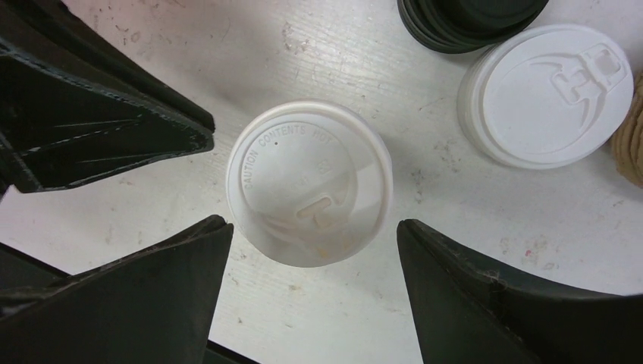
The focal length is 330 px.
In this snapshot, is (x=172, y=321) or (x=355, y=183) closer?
(x=172, y=321)

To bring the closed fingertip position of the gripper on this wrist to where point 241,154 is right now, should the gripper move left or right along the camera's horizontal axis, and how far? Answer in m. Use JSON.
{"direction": "left", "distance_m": 0.035}

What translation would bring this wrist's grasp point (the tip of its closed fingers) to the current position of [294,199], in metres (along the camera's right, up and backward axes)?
(-0.009, 0.010, -0.014)

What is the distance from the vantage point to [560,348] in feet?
0.181

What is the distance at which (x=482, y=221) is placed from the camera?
0.885 feet

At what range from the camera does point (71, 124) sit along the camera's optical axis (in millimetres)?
140

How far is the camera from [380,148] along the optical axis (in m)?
0.158

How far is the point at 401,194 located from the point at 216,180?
0.164 m

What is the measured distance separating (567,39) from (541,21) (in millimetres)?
60

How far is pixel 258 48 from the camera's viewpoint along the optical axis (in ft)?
0.880

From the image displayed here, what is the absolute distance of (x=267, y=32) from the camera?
0.264 m

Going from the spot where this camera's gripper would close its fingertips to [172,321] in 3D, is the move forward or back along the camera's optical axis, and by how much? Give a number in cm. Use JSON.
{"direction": "back", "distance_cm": 5.6}

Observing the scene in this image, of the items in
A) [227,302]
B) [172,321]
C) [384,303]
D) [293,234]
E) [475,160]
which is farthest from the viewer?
[227,302]

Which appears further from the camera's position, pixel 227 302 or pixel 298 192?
pixel 227 302

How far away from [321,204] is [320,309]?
18.6cm

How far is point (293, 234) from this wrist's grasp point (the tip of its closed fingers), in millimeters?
24

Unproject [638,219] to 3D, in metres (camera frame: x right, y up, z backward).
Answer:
(0.247, -0.029, -0.251)

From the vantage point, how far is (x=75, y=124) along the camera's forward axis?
0.141 metres

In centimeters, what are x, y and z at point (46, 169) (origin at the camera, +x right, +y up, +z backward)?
(-12.1, 0.5, -14.4)

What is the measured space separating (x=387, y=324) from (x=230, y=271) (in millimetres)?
156

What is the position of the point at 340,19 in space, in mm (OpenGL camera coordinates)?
(17, 125, -253)

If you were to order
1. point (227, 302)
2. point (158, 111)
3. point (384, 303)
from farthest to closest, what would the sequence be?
point (227, 302), point (384, 303), point (158, 111)

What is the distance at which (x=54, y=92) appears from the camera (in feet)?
0.428

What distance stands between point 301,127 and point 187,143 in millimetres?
58

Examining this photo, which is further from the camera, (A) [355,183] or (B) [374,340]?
(B) [374,340]

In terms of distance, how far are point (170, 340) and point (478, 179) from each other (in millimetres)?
246

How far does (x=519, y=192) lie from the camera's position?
26.1 centimetres
